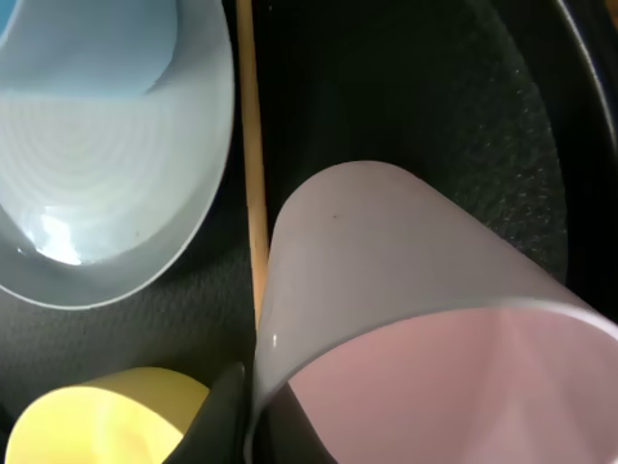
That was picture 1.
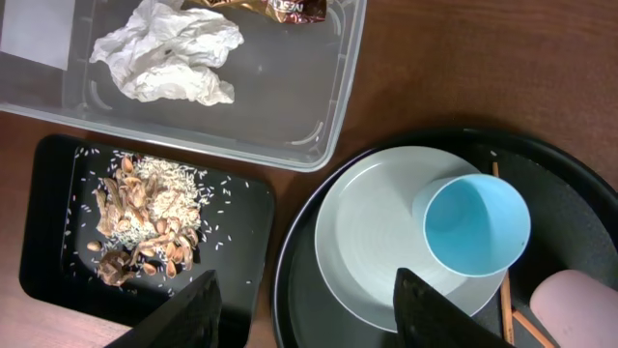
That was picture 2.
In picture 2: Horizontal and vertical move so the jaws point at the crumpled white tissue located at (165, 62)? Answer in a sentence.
0.140 meters left and 0.037 meters up should do it.

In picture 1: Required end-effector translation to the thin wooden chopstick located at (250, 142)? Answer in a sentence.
Travel 0.001 meters left, 0.033 meters up and 0.098 meters forward.

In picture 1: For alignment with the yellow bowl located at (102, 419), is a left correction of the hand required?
yes

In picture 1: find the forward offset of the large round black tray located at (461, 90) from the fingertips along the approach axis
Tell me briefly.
Something like 0.081 meters.

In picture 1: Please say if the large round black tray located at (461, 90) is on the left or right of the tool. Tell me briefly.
Right!

